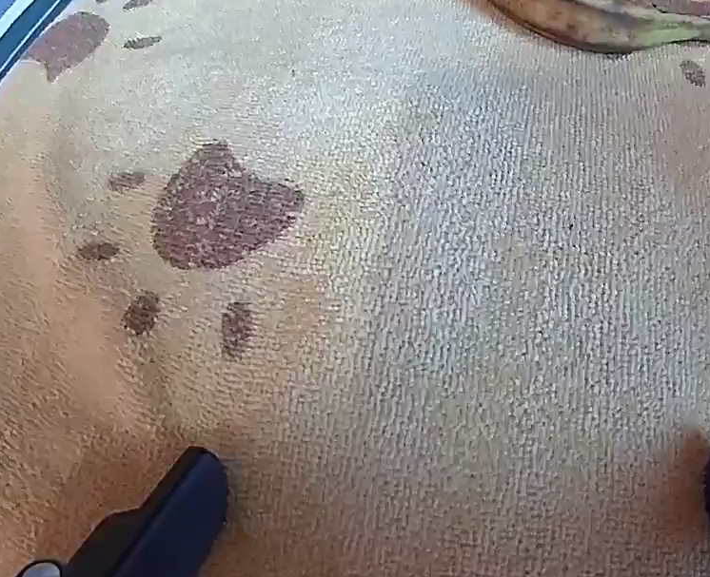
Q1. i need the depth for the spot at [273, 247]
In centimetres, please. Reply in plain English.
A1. 14 cm or so.

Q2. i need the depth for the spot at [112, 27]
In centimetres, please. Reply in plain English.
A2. 20 cm or so.

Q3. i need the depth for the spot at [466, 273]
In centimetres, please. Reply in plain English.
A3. 13 cm or so.

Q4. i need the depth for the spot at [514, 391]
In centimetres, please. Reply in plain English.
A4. 11 cm or so.

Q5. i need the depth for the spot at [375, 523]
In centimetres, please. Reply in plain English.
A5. 10 cm or so.

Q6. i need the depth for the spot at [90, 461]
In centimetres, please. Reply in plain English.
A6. 12 cm or so.

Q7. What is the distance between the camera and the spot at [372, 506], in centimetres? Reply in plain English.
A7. That's 11 cm.

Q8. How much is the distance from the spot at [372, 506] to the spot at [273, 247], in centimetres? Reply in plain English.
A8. Approximately 7 cm.

